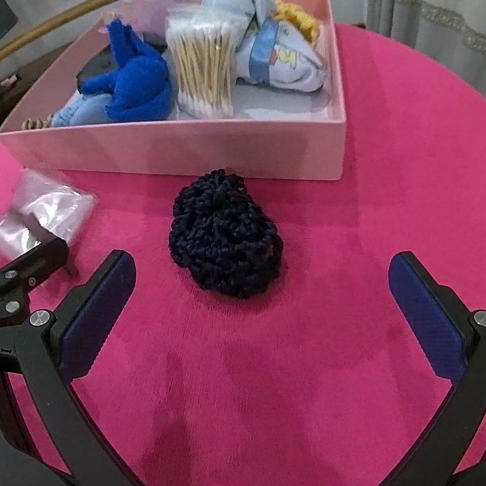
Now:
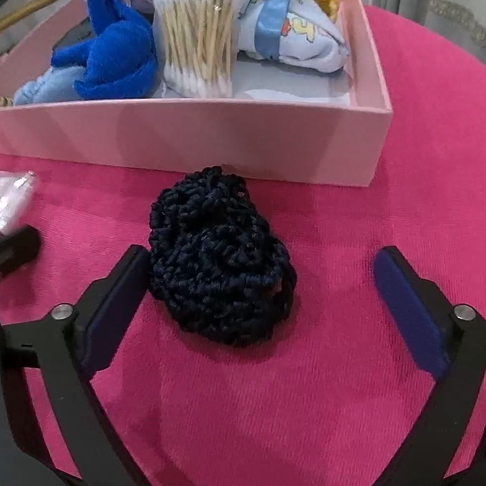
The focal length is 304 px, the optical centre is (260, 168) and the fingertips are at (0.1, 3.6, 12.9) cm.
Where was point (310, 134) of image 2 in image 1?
[294, 143]
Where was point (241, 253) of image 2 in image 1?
[242, 227]
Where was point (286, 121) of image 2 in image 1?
[271, 134]
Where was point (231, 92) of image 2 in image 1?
[232, 112]
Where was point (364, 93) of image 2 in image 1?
[336, 108]
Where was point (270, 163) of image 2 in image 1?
[263, 166]
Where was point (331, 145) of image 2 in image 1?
[310, 151]
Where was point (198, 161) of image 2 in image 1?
[208, 166]
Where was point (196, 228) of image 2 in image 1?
[208, 213]
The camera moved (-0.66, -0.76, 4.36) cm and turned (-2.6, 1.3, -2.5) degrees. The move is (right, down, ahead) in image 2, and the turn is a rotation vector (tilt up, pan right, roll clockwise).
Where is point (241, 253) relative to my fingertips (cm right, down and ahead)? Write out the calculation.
In image 1: (242, 227)
Lens distortion: small
Corrected for the turn = (242, 227) rotated by (2.6, -1.3, 2.5) degrees = (233, 212)
Shift in y = 212 − 253 = -41 px
Pixels from centre = 212 − 168 = 44 px
Depth = (focal length × move down − pixels from centre × move ahead) / shift = (304 × (-0.76) − 44 × 4.36) / (-41) = (-231.04 − 191.84) / (-41) = -422.88 / (-41) = 10.3 cm
Right of the camera = (x − centre x) × depth / focal length = (241 − 260) × 10.3 / 304 = -0.6 cm
Down from the camera = (y − centre y) × depth / focal length = (253 − 168) × 10.3 / 304 = 2.9 cm
From the fingertips = (right, down, depth) − fingertips = (-0.6, 2.9, 10.3) − (0.1, 3.6, 12.9) = (-0.7, -0.7, -2.6) cm
Would closing now pinch that exact spot? maybe
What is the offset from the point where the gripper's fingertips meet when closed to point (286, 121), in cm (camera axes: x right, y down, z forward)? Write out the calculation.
In image 1: (271, 134)
Lens distortion: small
Corrected for the turn = (271, 134) rotated by (2.6, -1.3, 2.5) degrees = (266, 120)
Shift in x = 266 − 286 = -20 px
Pixels from centre = 266 − 260 = 6 px
Depth = (focal length × move right − pixels from centre × move ahead) / shift = (304 × (-0.66) − 6 × 4.36) / (-20) = (-200.64 − 26.16) / (-20) = -226.8 / (-20) = 11.3 cm
Right of the camera = (x − centre x) × depth / focal length = (286 − 260) × 11.3 / 304 = 1.0 cm
Down from the camera = (y − centre y) × depth / focal length = (121 − 168) × 11.3 / 304 = -1.7 cm
From the fingertips = (right, down, depth) − fingertips = (1.0, -1.7, 11.3) − (0.1, 3.6, 12.9) = (0.9, -5.3, -1.6) cm
Would closing now pinch that exact spot? no
